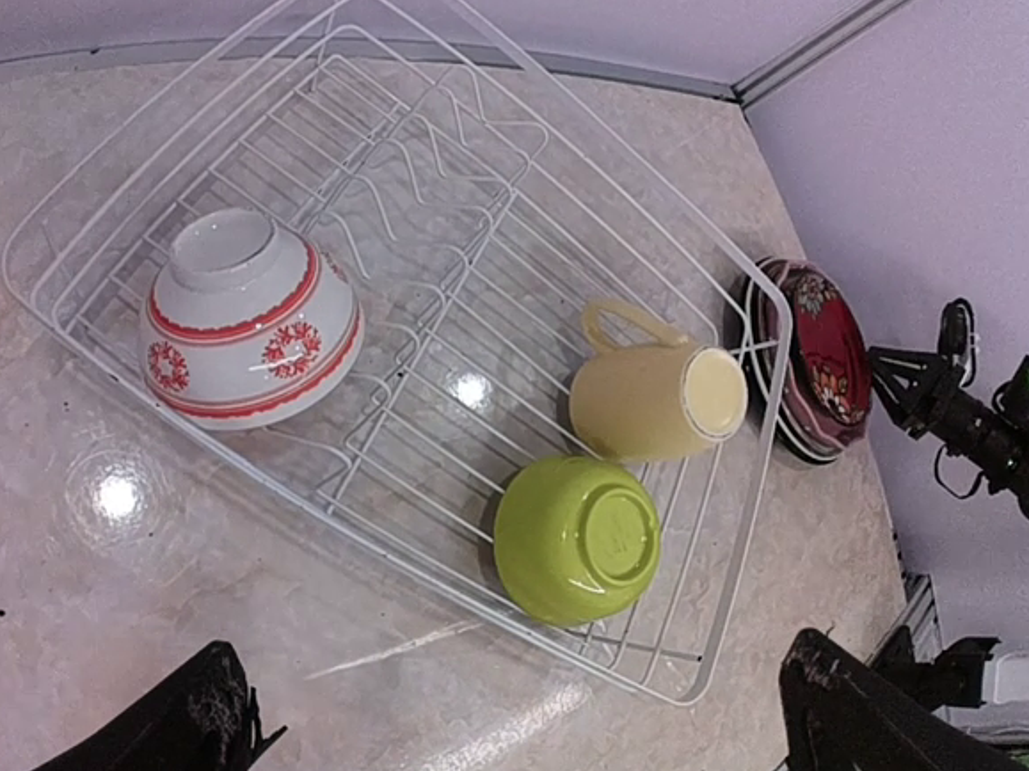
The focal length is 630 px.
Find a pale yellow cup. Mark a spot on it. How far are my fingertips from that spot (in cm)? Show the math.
Where the fingertips would meet: pixel (512, 677), depth: about 9.4 cm
Pale yellow cup: pixel (663, 400), depth: about 35.4 cm
Forward = object depth - fingertip depth = 35.4 - 9.4 = 26.0 cm
Right of the fingertips: about 9.0 cm
Down from the fingertips: about -3.2 cm
Distance = sqrt(forward^2 + right^2 + down^2) = sqrt(26.0^2 + 9.0^2 + (-3.2)^2) = 27.7 cm
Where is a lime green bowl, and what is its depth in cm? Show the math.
Position in the image: (576, 521)
Edge pixels: (576, 457), (576, 624)
Apparent size = 624 - 457 = 167 px
Physical size: about 10.0 cm
Distance = focal length * physical size / apparent size = 630 * 10.0 / 167 = 37.7 cm
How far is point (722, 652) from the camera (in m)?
0.47
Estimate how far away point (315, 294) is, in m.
0.26
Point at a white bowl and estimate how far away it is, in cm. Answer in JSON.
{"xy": [251, 322], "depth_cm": 23.7}
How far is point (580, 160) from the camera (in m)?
0.54
